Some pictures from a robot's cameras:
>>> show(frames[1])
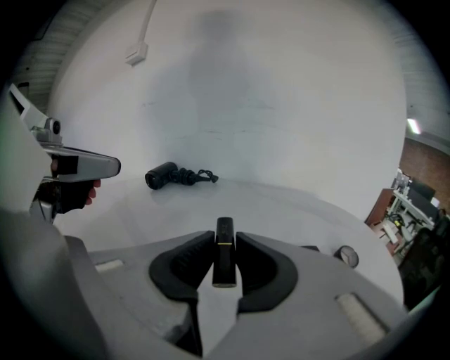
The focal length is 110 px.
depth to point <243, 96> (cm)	29.1
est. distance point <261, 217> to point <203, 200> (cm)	16.0
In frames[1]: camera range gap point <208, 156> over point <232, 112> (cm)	7.1
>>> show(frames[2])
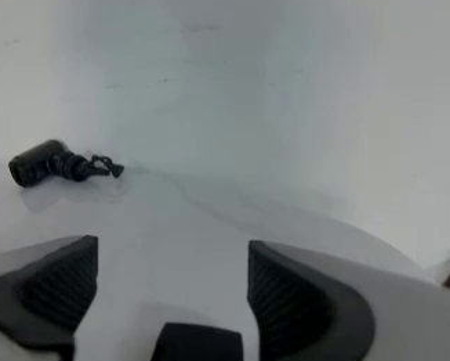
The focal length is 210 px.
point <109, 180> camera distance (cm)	37.2
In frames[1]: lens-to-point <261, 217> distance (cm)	23.1
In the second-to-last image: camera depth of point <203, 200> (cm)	29.2
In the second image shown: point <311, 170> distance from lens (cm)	42.9
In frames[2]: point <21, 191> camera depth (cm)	30.3
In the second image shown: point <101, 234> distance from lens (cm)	25.8
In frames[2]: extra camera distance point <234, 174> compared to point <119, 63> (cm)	12.2
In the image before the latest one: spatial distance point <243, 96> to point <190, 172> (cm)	31.2
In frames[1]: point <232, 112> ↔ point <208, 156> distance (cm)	17.6
